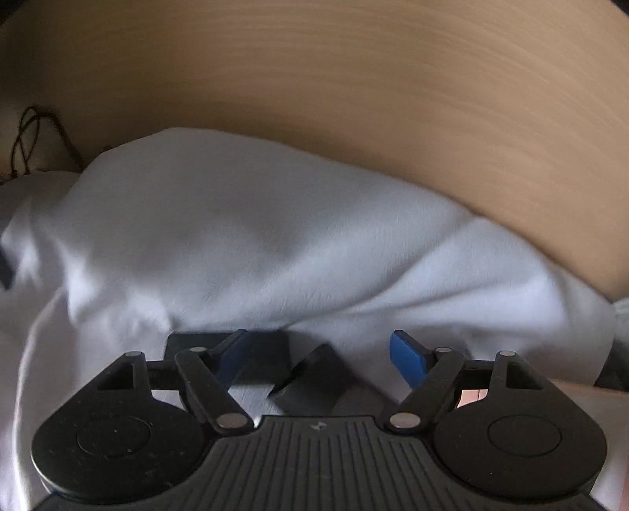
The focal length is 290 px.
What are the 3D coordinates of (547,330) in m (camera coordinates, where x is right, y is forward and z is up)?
(0.145, 0.141, -0.041)

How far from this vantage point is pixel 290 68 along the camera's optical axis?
0.416ft

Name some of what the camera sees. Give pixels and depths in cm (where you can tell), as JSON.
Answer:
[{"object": "wooden table", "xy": [354, 98], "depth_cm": 13.3}, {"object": "flat black block", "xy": [267, 361]}]

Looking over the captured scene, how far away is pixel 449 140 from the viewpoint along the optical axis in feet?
0.447

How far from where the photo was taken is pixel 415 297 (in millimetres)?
152

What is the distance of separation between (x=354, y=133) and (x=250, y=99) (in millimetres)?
62

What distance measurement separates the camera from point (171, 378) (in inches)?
3.14

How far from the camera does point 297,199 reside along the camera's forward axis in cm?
14.6

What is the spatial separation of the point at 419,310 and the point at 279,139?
128 mm

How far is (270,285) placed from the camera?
149 millimetres

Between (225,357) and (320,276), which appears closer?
(225,357)

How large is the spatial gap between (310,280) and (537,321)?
14.3 cm

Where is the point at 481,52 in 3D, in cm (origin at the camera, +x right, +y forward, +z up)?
(7.6, 9.4, 10.1)

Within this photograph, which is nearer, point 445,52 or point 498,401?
point 498,401

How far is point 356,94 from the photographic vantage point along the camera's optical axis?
0.430 feet

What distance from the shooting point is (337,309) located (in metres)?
0.153

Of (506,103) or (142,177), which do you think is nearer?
(506,103)

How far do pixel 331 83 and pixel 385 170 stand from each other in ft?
0.195
